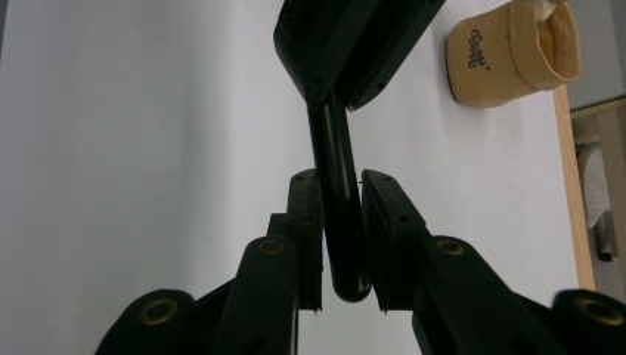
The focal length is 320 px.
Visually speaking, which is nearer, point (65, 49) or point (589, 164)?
point (65, 49)

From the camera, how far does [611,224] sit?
5.458 feet

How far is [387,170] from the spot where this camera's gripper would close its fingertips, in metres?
0.140

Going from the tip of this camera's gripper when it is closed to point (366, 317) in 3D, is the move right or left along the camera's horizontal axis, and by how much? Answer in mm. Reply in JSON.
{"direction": "right", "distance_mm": 28}

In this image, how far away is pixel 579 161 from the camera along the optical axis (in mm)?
1609

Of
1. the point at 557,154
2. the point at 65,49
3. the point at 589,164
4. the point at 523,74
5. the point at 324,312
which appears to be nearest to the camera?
the point at 65,49

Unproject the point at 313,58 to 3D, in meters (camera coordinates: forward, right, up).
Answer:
(0.085, 0.000, 0.031)

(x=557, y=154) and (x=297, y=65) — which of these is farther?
(x=557, y=154)

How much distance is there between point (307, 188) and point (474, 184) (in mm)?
258

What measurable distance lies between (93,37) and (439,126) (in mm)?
254

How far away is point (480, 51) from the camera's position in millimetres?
262

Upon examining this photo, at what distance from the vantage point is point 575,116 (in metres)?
1.234

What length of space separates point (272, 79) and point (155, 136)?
0.080m

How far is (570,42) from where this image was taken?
10.33 inches

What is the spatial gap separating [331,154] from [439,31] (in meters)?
0.278

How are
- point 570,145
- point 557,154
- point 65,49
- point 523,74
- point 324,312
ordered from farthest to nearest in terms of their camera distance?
point 570,145 → point 557,154 → point 523,74 → point 324,312 → point 65,49

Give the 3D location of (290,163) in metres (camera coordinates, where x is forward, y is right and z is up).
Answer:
(0.204, -0.014, 0.009)

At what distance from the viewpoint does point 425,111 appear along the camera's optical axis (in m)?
0.275

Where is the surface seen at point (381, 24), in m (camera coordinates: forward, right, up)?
(0.089, 0.019, 0.043)

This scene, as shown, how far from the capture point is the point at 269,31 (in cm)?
20.9

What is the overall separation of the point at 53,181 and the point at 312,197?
132 mm

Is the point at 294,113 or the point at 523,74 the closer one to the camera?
the point at 294,113

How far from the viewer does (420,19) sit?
0.086 metres

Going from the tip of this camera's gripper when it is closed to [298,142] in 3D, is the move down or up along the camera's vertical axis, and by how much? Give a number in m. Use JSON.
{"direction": "up", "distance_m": 0.029}

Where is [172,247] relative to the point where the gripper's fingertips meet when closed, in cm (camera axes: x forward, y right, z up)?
(5.1, -8.1, -3.0)

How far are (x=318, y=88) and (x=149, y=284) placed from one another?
130 mm

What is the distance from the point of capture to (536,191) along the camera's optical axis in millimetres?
346
